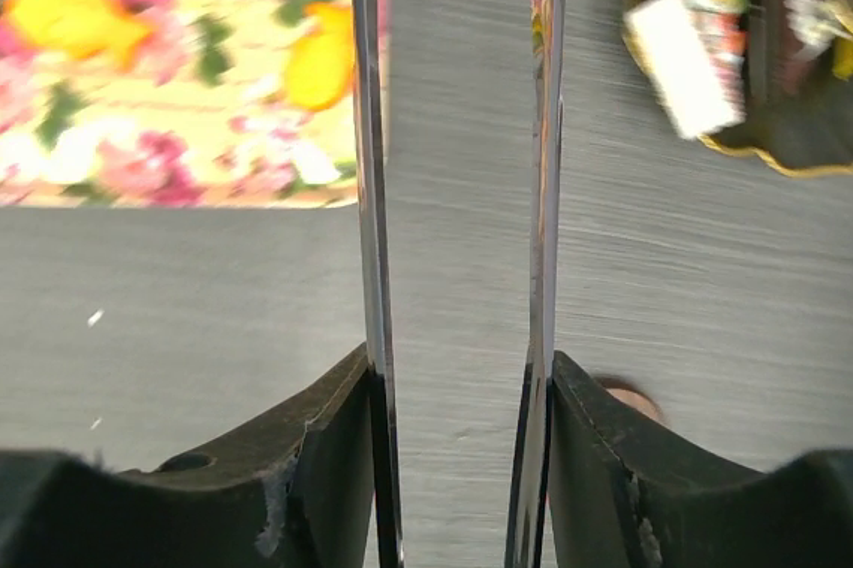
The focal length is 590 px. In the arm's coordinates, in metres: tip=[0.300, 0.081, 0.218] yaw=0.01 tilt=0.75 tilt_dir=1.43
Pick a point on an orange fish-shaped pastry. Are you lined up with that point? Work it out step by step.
Orange fish-shaped pastry: pixel (75, 18)
Going straight down, the gripper lands at: (419, 273)
Error right in the image ≈ -0.173 m
Error up in the image ≈ 0.132 m
Image right, in the arm's axes = (cos(yaw), sin(yaw)) = (cos(0.01), sin(0.01)) = (1.000, 0.010)
Image up, in the arm's axes = (-sin(yaw), cos(yaw)) = (-0.010, 1.000)
Move = error right · image right + error up · image up = -0.173 · (1.000, 0.010) + 0.132 · (-0.010, 1.000) = (-0.174, 0.130) m
Goal = tip + move = (0.300, 0.081) + (-0.174, 0.130) = (0.126, 0.211) m
Distance to move = √((-0.174)² + 0.130²) = 0.217 m
Lined up (within 0.02 m)? 0.217 ≥ 0.02, so no
